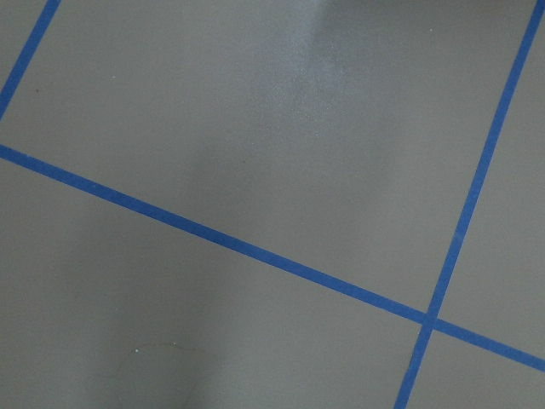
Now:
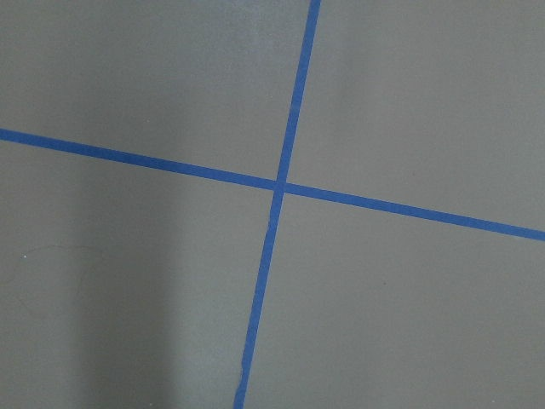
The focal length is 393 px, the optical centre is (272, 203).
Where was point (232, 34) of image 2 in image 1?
[406, 148]
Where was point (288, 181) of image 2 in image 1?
[439, 317]
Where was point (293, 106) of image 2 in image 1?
[457, 235]
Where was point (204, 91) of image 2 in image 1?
[367, 202]
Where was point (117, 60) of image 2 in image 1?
[282, 154]
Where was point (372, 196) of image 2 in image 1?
[528, 351]
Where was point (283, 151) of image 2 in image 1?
[440, 282]
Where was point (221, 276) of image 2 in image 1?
out of view
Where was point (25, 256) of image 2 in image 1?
[135, 351]
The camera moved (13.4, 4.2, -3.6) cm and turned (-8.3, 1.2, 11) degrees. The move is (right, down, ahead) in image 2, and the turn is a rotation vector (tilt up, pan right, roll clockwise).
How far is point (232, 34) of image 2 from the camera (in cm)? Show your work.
Match in image 1: (406, 148)
Lens distortion: small
With the camera's turn undone = (406, 148) rotated by (8.3, -1.2, -11) degrees = (383, 64)
Disparity in x = 383 - 232 = 151 px
Pixels from centre = 383 - 272 = 111 px
Depth = (focal length * move right - pixels from centre * move ahead) / disparity = (393 * 13.4 - 111 * (-3.6)) / 151 = (5266.2 - (-399.6)) / 151 = 5665.8 / 151 = 37.5 cm
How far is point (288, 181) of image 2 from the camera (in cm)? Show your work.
Match in image 1: (439, 317)
Lens distortion: small
With the camera's turn undone = (439, 317) rotated by (8.3, -1.2, -11) degrees = (438, 225)
Disparity in x = 438 - 288 = 150 px
Pixels from centre = 438 - 272 = 166 px
Depth = (focal length * move right - pixels from centre * move ahead) / disparity = (393 * 13.4 - 166 * (-3.6)) / 150 = (5266.2 - (-597.6)) / 150 = 5863.8 / 150 = 39.1 cm
